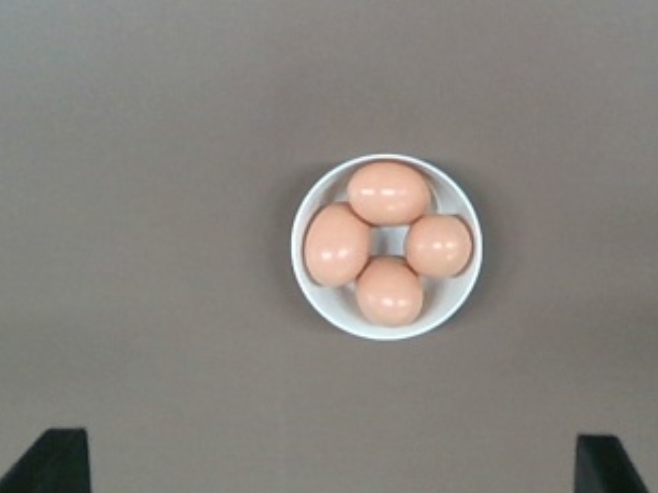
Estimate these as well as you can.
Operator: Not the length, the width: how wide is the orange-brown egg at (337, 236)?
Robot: About 4.0 centimeters, judging by the image.
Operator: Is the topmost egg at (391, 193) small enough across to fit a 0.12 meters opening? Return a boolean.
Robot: True
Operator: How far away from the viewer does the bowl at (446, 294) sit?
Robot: 53.5 centimeters, roughly.
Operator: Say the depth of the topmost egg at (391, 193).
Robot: 51.1 centimeters, roughly.
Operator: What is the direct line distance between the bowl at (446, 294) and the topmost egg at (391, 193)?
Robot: About 7.9 centimeters, straight-line.
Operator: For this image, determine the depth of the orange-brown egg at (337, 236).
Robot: It's 51.5 centimeters away.
